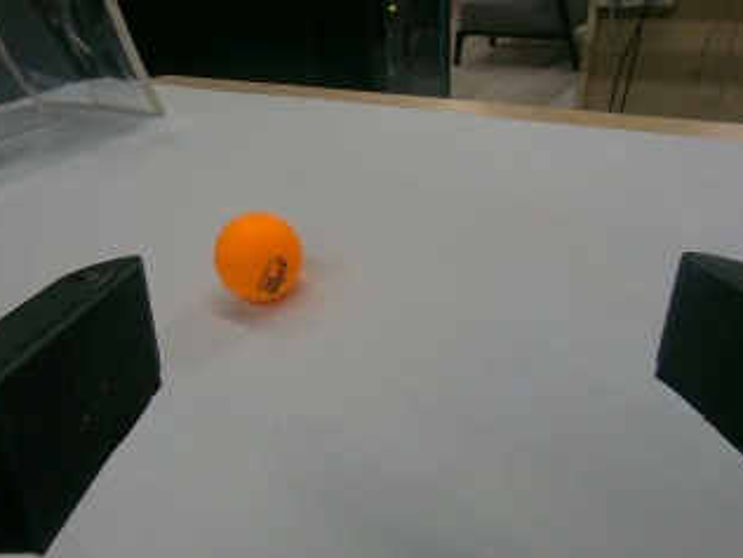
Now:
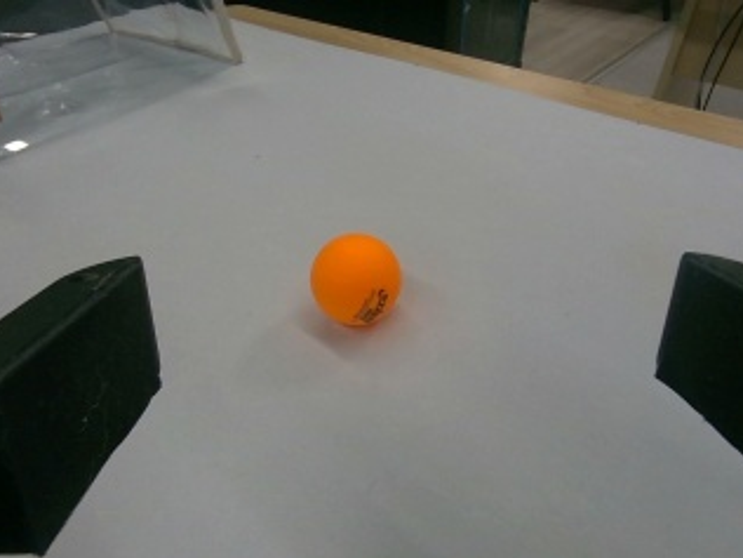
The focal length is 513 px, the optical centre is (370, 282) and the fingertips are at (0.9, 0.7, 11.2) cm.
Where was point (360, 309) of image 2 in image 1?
[261, 278]
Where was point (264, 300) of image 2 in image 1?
[175, 294]
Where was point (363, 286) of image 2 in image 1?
[262, 255]
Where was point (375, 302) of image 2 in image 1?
[274, 270]
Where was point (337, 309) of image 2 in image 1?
[239, 282]
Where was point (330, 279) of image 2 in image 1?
[231, 254]
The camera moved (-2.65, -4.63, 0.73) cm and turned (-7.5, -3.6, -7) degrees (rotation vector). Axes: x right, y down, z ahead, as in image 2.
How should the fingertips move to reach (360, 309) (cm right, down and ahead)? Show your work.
In image 1: (261, 278)
Lens distortion: small
With the camera's turn undone = (261, 278) rotated by (7.5, 3.6, 7) degrees = (299, 200)
Parallax in y = 200 - 309 = -109 px
Pixels from centre = 200 - 282 = -82 px
Depth = (focal length × move down - pixels from centre × move ahead) / parallax = (513 × (-4.63) - (-82) × 0.73) / (-109) = (-2375.19 - (-59.86)) / (-109) = -2315.33 / (-109) = 21.2 cm
Right of the camera = (x - centre x) × depth / focal length = (360 - 370) × 21.2 / 513 = -0.4 cm
Down from the camera = (y - centre y) × depth / focal length = (309 - 282) × 21.2 / 513 = 1.1 cm
Offset = (right, down, depth) - fingertips = (-0.4, 1.1, 21.2) - (0.9, 0.7, 11.2) = (-1.3, 0.4, 10.0) cm
Would closing now pinch that exact spot? no
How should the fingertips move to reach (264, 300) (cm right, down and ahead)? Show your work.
In image 1: (175, 294)
Lens distortion: small
With the camera's turn undone = (175, 294) rotated by (7.5, 3.6, 7) degrees = (214, 206)
Parallax in y = 206 - 300 = -94 px
Pixels from centre = 206 - 282 = -76 px
Depth = (focal length × move down - pixels from centre × move ahead) / parallax = (513 × (-4.63) - (-76) × 0.73) / (-94) = (-2375.19 - (-55.48)) / (-94) = -2319.71 / (-94) = 24.7 cm
Right of the camera = (x - centre x) × depth / focal length = (264 - 370) × 24.7 / 513 = -5.1 cm
Down from the camera = (y - centre y) × depth / focal length = (300 - 282) × 24.7 / 513 = 0.9 cm
Offset = (right, down, depth) - fingertips = (-5.1, 0.9, 24.7) - (0.9, 0.7, 11.2) = (-6.0, 0.2, 13.5) cm
Would closing now pinch that exact spot? no
